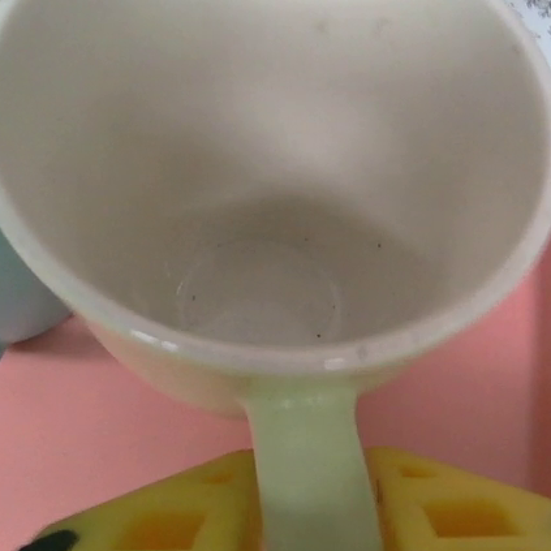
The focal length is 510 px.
(1) To look directly at the pink tray at (61, 431), should a person facing the camera head-on turn left or right?
Solution: right
(2) If the image were rotated by two quarter turns, would the pink tray at (61, 431) sit on the left or right?
Solution: right
